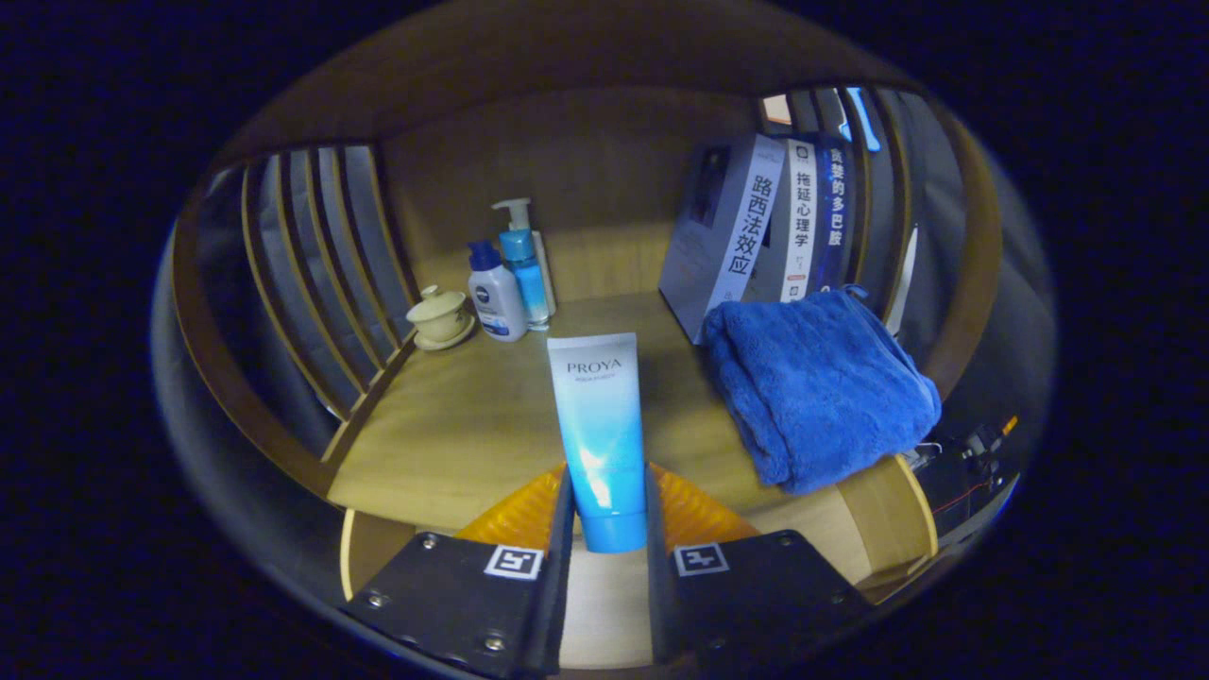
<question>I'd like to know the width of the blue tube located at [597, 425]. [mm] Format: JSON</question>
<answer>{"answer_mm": 34}</answer>
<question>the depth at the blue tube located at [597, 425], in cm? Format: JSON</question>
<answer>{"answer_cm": 12.2}</answer>
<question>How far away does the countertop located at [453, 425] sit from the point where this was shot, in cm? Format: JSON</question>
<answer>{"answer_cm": 25.0}</answer>
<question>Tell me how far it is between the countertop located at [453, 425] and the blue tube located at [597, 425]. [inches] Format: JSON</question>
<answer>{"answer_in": 7.6}</answer>
